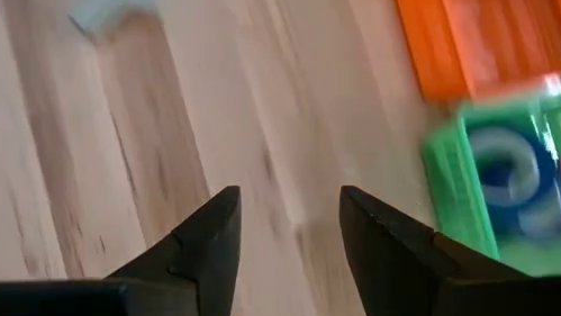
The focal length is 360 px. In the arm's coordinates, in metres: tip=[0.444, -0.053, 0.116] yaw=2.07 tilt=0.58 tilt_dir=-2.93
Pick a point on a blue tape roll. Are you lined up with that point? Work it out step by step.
Blue tape roll: pixel (507, 164)
Where the gripper would land: (243, 205)
Gap right in the picture ≈ 0.169 m
Gap up in the picture ≈ 0.025 m
Picture right, in the arm's axes = (cos(yaw), sin(yaw)) = (cos(2.07), sin(2.07)) = (-0.479, 0.878)
Picture up, in the arm's axes = (-sin(yaw), cos(yaw)) = (-0.878, -0.479)
Move = gap right · picture right + gap up · picture up = 0.169 · (-0.479, 0.878) + 0.025 · (-0.878, -0.479) = (-0.103, 0.136) m
New position = tip + move = (0.444, -0.053) + (-0.103, 0.136) = (0.341, 0.083) m
Length of the move = √((-0.103)² + 0.136²) = 0.171 m
Lined up (within 0.02 m)? 0.171 ≥ 0.02, so no
